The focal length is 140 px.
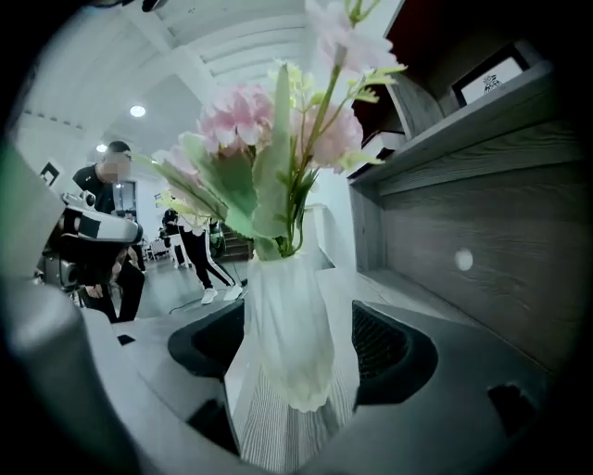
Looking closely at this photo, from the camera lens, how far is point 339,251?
4.098 feet

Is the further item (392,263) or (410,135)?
(392,263)

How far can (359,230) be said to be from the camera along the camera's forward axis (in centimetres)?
48.9

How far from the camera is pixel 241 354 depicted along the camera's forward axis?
21.4 centimetres

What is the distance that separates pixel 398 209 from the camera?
0.393 metres

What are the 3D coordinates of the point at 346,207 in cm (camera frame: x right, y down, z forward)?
(33.9, -20.4, 93.3)

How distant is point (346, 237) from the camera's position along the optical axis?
100.3 centimetres

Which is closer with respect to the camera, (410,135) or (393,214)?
(410,135)

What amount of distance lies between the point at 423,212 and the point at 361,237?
230mm

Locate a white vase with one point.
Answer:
[292,324]

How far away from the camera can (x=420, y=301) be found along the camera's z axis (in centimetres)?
26.3

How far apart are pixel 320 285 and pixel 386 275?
0.244 metres

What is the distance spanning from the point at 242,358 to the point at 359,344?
10.03 inches

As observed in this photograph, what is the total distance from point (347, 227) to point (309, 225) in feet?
1.068

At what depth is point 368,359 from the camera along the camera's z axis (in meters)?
0.060

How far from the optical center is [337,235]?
124.6cm

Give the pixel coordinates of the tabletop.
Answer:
[277, 436]

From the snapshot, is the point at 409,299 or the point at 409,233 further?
the point at 409,233

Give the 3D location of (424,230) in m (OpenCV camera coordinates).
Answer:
(0.344, -0.017, 0.300)
